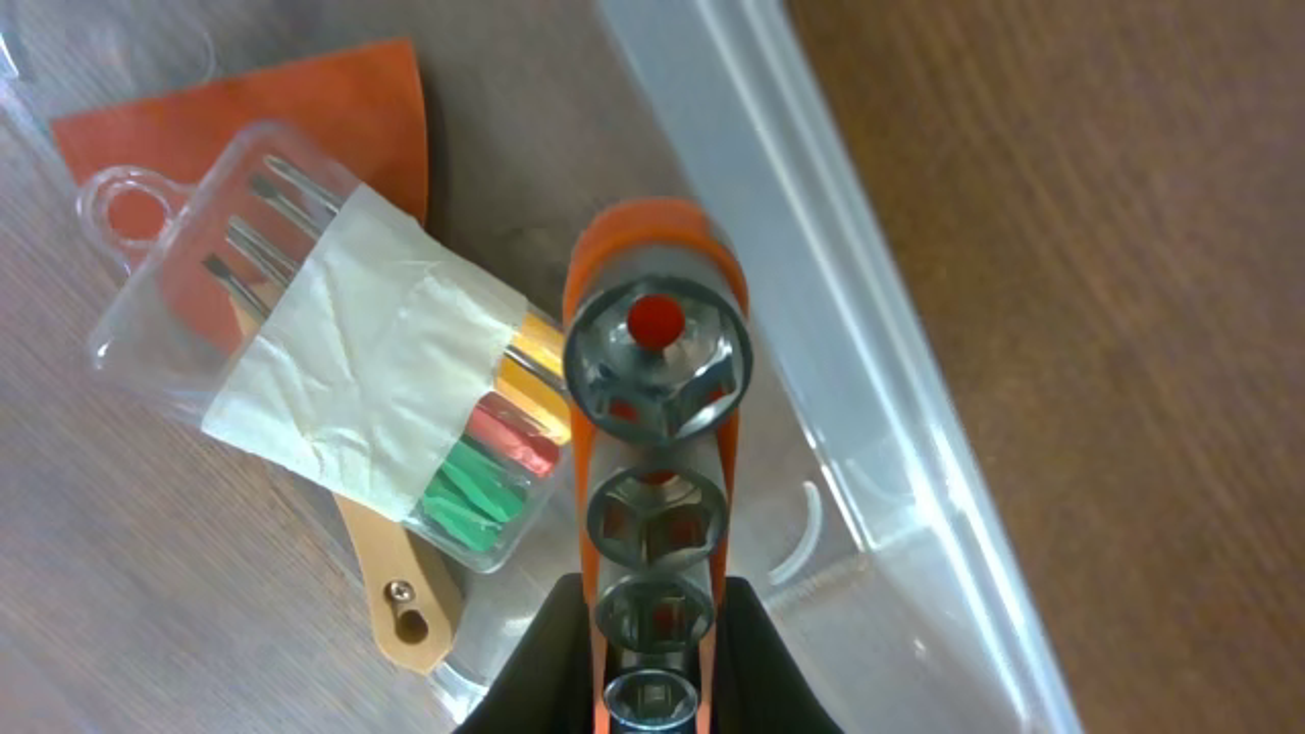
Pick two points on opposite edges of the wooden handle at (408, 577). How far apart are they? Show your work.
Actual span: about 2.4 cm
Edge pixels: (367, 589), (445, 567)
Span in the image = sqrt((445 - 367)^2 + (589 - 567)^2) = 81 px
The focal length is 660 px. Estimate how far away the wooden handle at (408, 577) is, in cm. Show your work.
Depth = focal length * actual span / span in the image = 660 * 2.4 / 81 = 19.6 cm
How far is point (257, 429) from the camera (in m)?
0.15
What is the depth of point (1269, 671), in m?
0.25
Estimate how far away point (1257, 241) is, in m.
0.21
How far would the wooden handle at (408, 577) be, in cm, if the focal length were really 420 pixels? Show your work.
Depth = focal length * actual span / span in the image = 420 * 2.4 / 81 = 12.4 cm
